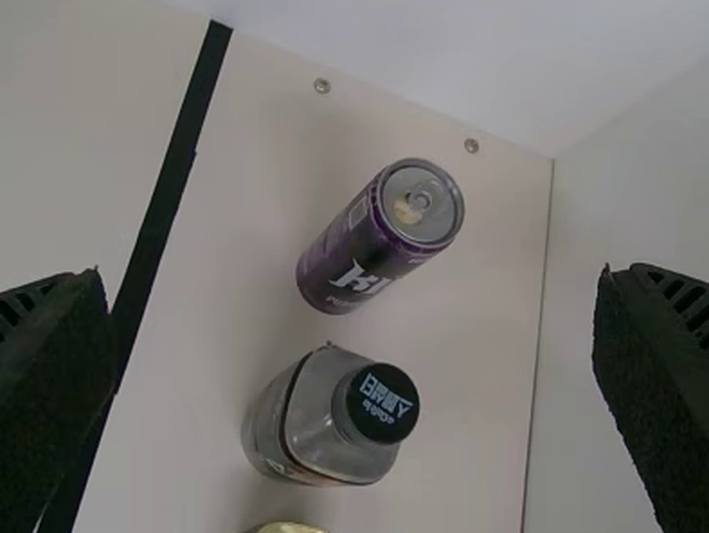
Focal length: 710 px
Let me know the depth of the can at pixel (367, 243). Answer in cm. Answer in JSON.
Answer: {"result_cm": 40.3}
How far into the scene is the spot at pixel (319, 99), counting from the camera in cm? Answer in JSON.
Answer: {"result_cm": 57.0}
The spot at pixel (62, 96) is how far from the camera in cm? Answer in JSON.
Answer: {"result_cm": 49.6}
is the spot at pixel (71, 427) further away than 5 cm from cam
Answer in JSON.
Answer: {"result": true}
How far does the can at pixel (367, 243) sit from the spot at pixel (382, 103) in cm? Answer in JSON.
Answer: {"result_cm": 22.5}
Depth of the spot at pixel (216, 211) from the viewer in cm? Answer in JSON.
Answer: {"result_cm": 51.0}
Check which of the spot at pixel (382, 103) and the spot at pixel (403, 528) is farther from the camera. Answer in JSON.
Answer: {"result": "spot at pixel (382, 103)"}
